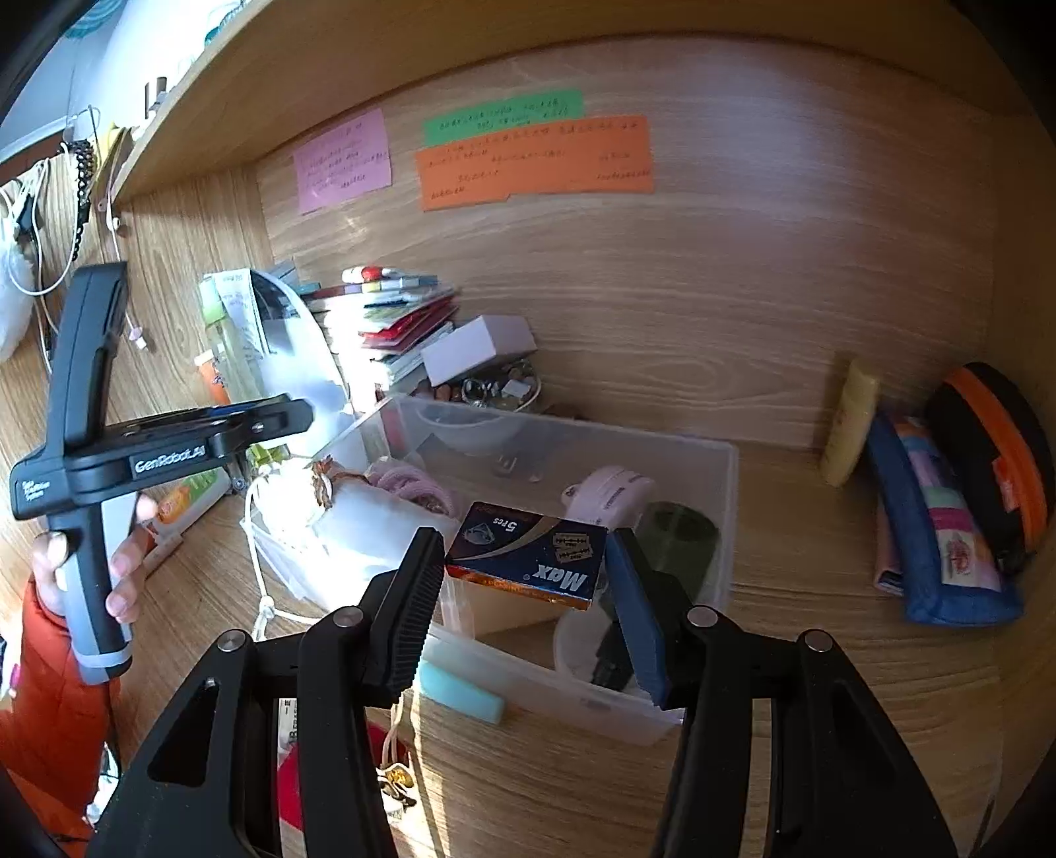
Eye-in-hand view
If the yellow tube were pushed directly away from the dark green bottle at (680, 542), would it move to the right or left in the image?
right
Which of the white drawstring pouch or the teal eraser sits with a smaller gap to the image's upper border?
the white drawstring pouch
Looking through the camera, which side of the yellow tube does the white drawstring pouch sit on, right or left?
left
If you stuck a marker halfway between the white drawstring pouch and the dark green bottle at (680, 542), which side of the marker would the white drawstring pouch be on, right or left?
left
